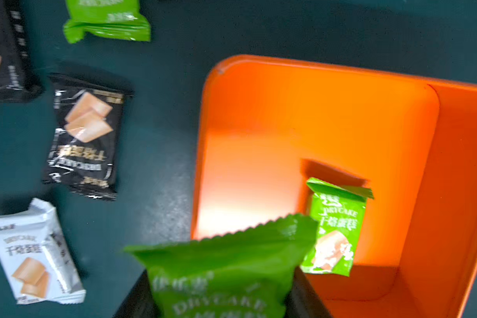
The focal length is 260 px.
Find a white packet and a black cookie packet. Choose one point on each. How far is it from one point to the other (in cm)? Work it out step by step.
White packet: pixel (26, 235), depth ≈ 18.7 cm
Black cookie packet: pixel (88, 105), depth ≈ 17.2 cm
Offset across the image ≈ 10.1 cm
Depth offset = 18.7 - 17.2 = 1.5 cm
Total distance = √(offset across the image² + depth offset²) = √(10.1² + 1.5²) = 10.2 cm
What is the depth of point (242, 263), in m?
0.07
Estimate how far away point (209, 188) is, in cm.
20.2
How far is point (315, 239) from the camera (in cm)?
7.3
